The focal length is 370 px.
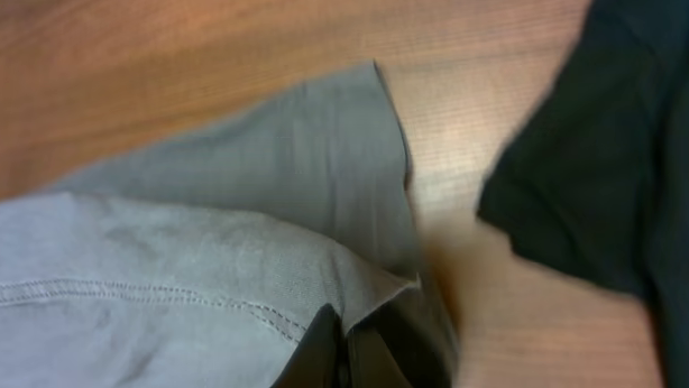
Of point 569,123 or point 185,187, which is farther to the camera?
point 185,187

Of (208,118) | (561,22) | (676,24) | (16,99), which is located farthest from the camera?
(16,99)

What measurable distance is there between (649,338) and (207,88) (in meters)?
0.41

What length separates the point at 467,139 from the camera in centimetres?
28.1

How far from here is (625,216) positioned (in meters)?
0.23

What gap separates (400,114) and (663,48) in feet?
0.57

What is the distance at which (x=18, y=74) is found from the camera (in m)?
0.42

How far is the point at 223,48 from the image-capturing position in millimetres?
346

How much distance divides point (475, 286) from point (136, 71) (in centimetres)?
38.5

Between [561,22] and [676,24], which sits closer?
[676,24]

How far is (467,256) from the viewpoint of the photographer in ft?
0.91

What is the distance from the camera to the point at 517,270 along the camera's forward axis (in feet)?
0.88

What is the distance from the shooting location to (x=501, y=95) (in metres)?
0.28

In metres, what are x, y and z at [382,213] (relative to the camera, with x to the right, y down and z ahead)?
(0.030, 0.016, 0.296)

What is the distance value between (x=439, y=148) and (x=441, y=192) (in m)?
0.03

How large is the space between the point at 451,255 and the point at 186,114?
27.7 cm

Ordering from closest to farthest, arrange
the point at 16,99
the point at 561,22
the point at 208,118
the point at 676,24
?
the point at 676,24
the point at 561,22
the point at 208,118
the point at 16,99

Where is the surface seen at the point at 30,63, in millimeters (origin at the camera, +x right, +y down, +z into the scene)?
(-366, -153, 417)

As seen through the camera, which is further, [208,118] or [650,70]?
[208,118]

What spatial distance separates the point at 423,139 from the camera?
29.0 centimetres

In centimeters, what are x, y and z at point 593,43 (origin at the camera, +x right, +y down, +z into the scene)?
(16.9, -10.3, 24.7)

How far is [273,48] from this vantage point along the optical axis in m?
0.33

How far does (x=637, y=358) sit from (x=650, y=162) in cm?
13.1
